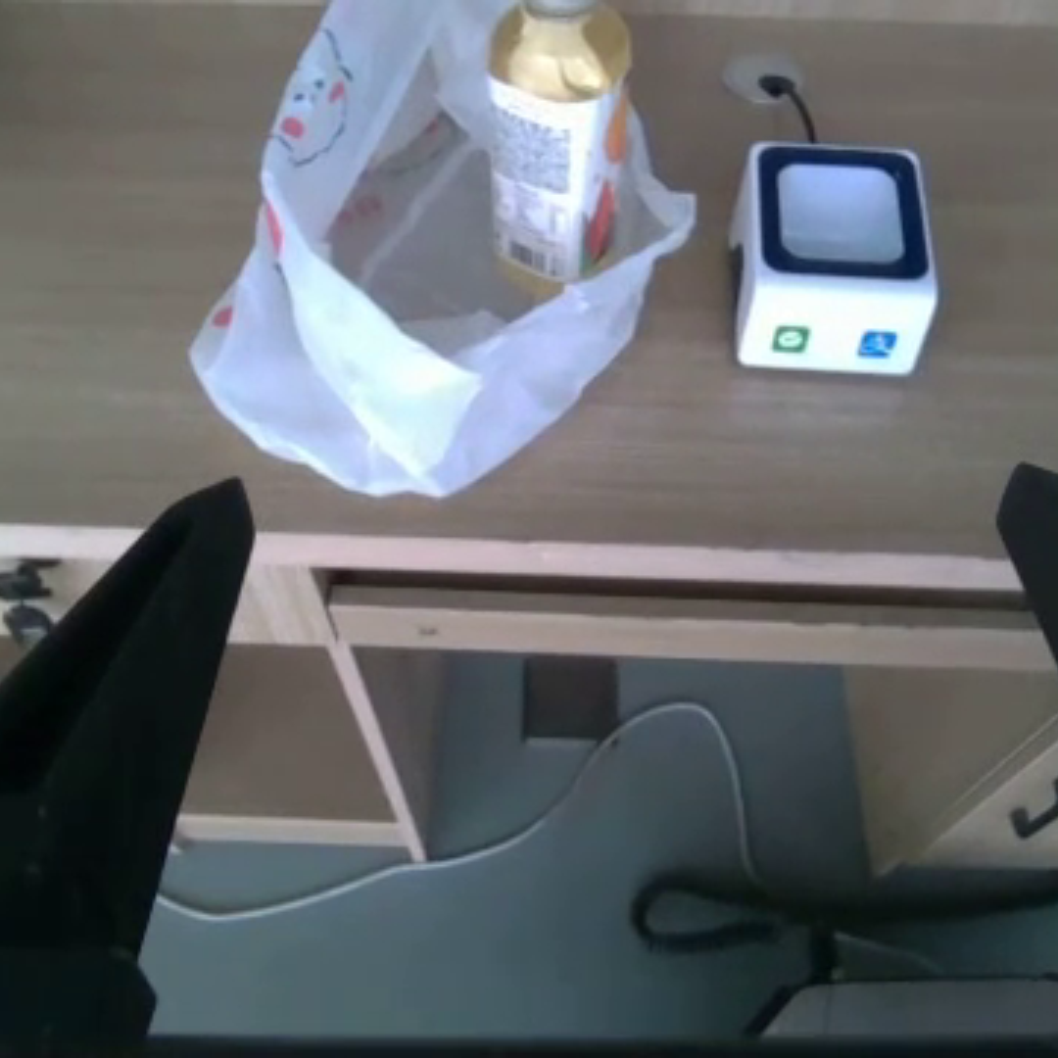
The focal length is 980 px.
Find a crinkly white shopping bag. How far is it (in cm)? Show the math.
Pixel: (339, 371)
Edges: (262, 160), (621, 349)
Span in pixels = √((621 − 262)² + (349 − 160)²) = 406 px
Actual span ≈ 18.9 cm
Distance from the camera = focal length × actual span / span in pixels = 980 × 18.9 / 406 = 45.6 cm
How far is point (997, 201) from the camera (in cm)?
60.4
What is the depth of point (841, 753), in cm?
113.9
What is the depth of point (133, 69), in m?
0.678
